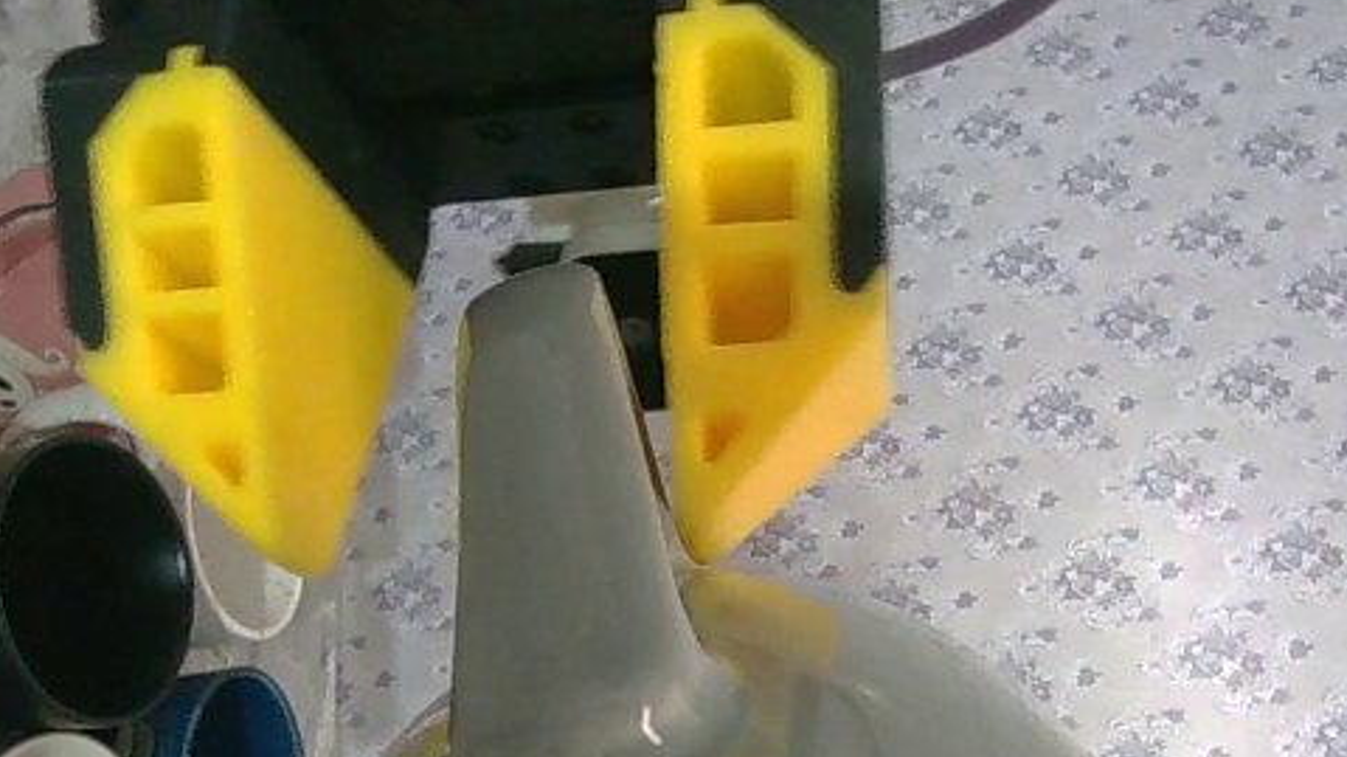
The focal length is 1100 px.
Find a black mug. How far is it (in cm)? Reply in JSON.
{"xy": [43, 600], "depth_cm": 35.6}
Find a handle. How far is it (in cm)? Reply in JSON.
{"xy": [555, 505], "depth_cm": 8.3}
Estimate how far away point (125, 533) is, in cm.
36.1
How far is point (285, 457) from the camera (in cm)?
13.8
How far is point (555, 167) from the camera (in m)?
0.186
